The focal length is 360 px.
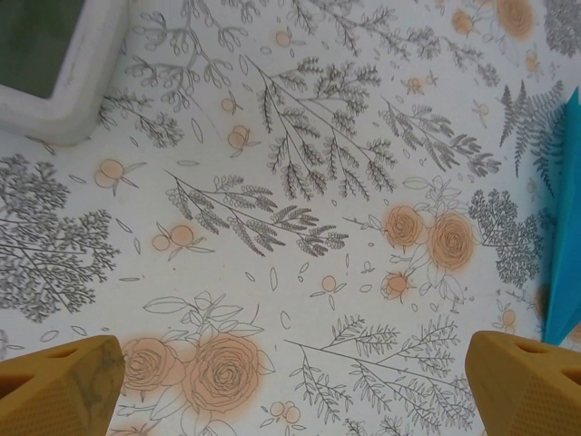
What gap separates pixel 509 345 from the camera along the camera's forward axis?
7.9 centimetres

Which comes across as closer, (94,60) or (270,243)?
(94,60)

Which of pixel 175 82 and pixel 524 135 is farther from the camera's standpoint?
pixel 524 135

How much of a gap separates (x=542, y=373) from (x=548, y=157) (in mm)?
286

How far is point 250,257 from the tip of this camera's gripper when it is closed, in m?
0.110

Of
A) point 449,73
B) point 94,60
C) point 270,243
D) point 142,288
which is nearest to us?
point 94,60

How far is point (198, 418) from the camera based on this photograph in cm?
18.7

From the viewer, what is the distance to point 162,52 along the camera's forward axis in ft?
0.620

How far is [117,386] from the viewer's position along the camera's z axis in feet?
0.303

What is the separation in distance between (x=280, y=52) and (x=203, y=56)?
1.82 inches

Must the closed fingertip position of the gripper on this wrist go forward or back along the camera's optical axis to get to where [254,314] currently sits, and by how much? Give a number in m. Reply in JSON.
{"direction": "forward", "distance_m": 0.106}

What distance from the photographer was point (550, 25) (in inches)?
11.64

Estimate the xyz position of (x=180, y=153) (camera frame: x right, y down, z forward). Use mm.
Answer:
(-57, -35, 190)

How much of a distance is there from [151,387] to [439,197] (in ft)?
0.698

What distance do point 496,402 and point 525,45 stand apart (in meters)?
0.307

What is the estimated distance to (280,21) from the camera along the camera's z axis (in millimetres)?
213

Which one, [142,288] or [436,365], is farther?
[436,365]

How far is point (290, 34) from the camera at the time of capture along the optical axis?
215mm

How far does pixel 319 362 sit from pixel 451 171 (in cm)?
15.9

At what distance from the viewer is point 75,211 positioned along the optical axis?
172mm

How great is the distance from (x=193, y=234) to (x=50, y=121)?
82mm

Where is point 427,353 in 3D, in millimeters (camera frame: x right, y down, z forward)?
(94, 91, 238)

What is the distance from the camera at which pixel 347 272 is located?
0.220 metres

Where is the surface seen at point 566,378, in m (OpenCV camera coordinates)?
(0.052, 0.030, 0.066)

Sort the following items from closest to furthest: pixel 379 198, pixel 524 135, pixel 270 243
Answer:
pixel 270 243, pixel 379 198, pixel 524 135

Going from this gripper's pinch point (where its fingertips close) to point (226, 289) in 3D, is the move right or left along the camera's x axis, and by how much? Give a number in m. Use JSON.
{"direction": "left", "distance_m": 0.035}

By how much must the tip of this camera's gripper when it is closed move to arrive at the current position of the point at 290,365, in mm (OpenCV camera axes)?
(0, 50, 112)
